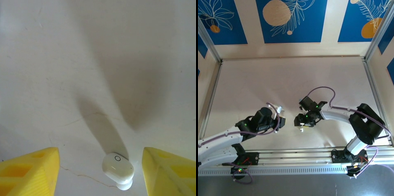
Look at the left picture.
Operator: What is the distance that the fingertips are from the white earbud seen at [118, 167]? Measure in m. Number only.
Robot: 0.020
